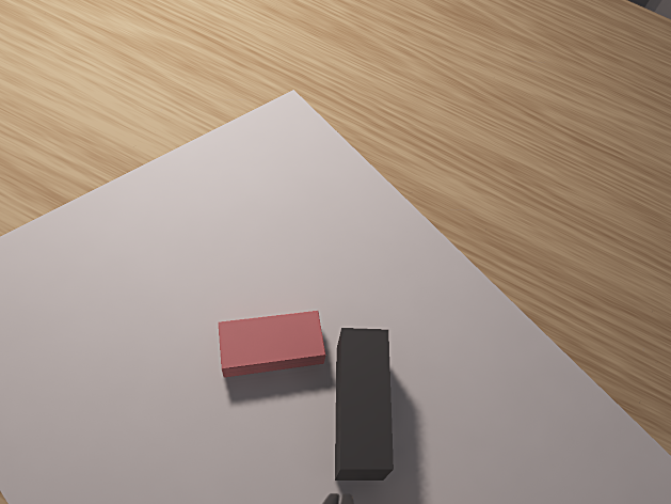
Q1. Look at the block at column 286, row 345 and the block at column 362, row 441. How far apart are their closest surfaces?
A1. ~9 millimetres

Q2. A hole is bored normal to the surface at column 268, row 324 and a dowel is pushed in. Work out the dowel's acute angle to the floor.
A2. ~90 deg

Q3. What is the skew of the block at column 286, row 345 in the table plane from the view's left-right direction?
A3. ~9 deg

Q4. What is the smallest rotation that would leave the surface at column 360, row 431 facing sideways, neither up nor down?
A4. ~90 deg

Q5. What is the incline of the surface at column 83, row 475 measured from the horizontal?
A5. ~0 deg

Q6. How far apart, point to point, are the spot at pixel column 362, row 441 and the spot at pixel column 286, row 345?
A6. ~89 millimetres

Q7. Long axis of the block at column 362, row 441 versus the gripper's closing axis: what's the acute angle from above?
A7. ~86 deg

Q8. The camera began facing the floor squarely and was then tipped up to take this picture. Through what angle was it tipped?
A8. ~31 deg

